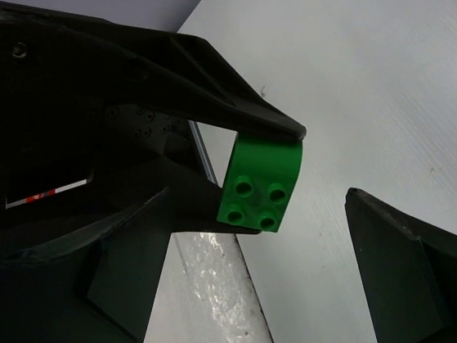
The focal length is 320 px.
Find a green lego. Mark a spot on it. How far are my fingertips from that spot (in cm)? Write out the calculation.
Where the fingertips would meet: at (258, 194), depth ≈ 14.9 cm
Green lego: at (262, 179), depth ≈ 14.5 cm
Forward = object depth - fingertip depth = 14.5 - 14.9 = -0.4 cm
Right of the fingertips ≈ 0.1 cm
Down from the fingertips ≈ -0.7 cm
Distance = √(forward² + right² + down²) = √((-0.4)² + 0.1² + (-0.7)²) = 0.8 cm
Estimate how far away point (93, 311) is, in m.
0.079
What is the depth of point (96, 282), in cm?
8.1
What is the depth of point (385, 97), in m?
0.351
